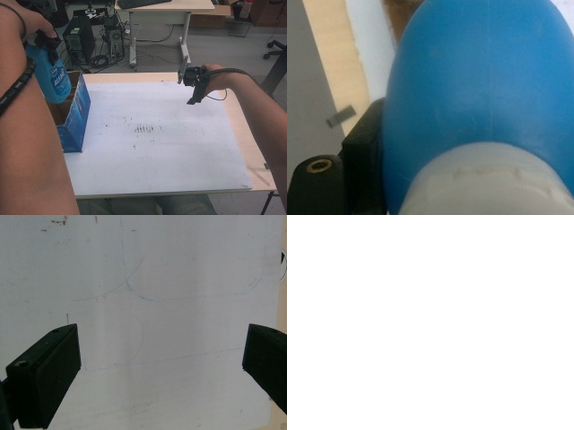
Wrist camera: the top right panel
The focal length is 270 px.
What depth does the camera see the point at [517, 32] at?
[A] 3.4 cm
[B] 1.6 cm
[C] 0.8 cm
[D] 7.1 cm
D

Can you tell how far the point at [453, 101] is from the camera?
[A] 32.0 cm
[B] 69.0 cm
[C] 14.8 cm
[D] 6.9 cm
D

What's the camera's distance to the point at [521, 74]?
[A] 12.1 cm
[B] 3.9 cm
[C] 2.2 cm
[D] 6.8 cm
D

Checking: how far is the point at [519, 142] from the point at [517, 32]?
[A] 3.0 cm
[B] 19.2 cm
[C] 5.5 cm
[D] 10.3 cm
A

